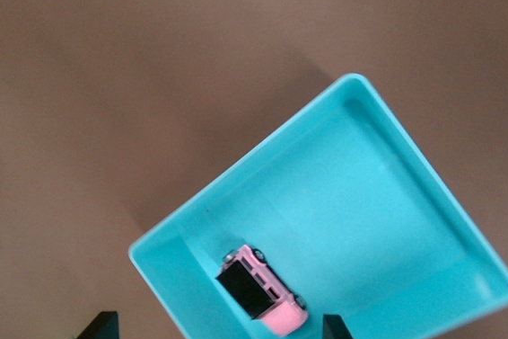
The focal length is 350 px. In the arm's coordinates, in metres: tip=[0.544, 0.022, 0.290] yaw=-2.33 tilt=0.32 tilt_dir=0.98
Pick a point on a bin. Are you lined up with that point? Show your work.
Bin: pixel (388, 202)
Where the gripper would land: (307, 204)
Error right in the image ≈ 0.093 m
Error up in the image ≈ 0.007 m
Image right, in the arm's axes = (cos(yaw), sin(yaw)) = (cos(-2.33), sin(-2.33)) = (-0.688, -0.725)
Image up, in the arm's axes = (-sin(yaw), cos(yaw)) = (0.725, -0.688)
Move = error right × image right + error up × image up = 0.093 × (-0.688, -0.725) + 0.007 × (0.725, -0.688) = (-0.059, -0.072) m
Target = tip + move = (0.544, 0.022) + (-0.059, -0.072) = (0.485, -0.050) m
Length of the move = √((-0.059)² + (-0.072)²) = 0.093 m
Lined up (within 0.02 m)? 0.093 ≥ 0.02, so no
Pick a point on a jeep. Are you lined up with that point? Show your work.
Jeep: pixel (262, 300)
Where the gripper would land: (307, 204)
Error right in the image ≈ -0.044 m
Error up in the image ≈ -0.108 m
Image right, in the arm's axes = (cos(yaw), sin(yaw)) = (cos(-2.33), sin(-2.33)) = (-0.688, -0.725)
Image up, in the arm's axes = (-sin(yaw), cos(yaw)) = (0.725, -0.688)
Move = error right × image right + error up × image up = -0.044 × (-0.688, -0.725) + (-0.108) × (0.725, -0.688) = (-0.048, 0.106) m
Target = tip + move = (0.544, 0.022) + (-0.048, 0.106) = (0.496, 0.128) m
Length of the move = √((-0.048)² + 0.106²) = 0.116 m
Lined up (within 0.02 m)? 0.116 ≥ 0.02, so no
